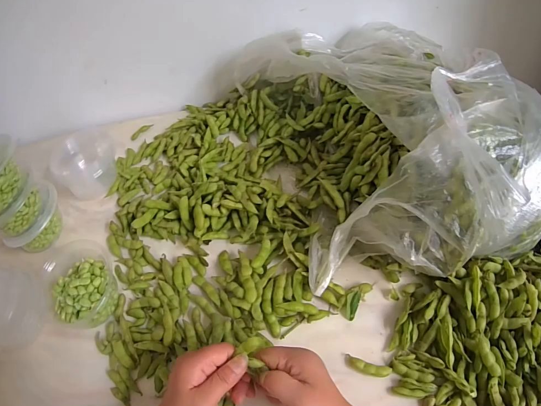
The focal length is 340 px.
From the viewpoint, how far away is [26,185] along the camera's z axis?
0.366 metres

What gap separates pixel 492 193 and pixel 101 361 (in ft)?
1.492

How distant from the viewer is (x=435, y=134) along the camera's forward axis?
31.2cm

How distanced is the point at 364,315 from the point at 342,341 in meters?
0.042

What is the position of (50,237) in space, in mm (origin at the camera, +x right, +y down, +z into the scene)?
(-333, 49, 435)

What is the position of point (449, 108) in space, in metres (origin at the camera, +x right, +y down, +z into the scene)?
(0.181, -0.098, 0.305)

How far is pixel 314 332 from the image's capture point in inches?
14.32

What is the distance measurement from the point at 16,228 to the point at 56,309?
0.128 metres

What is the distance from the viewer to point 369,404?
30.6cm

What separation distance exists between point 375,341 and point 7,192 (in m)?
0.476

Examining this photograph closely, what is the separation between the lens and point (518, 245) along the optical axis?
0.346 m

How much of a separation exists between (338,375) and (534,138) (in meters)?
0.347

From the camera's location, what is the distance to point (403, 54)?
52.6cm

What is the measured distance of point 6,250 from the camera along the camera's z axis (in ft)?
1.470

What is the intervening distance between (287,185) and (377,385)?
0.302 metres

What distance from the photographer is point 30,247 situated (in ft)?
1.369

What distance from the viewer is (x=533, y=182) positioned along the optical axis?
292 millimetres

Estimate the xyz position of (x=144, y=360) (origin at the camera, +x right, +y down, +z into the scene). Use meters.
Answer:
(-0.144, 0.176, 0.337)
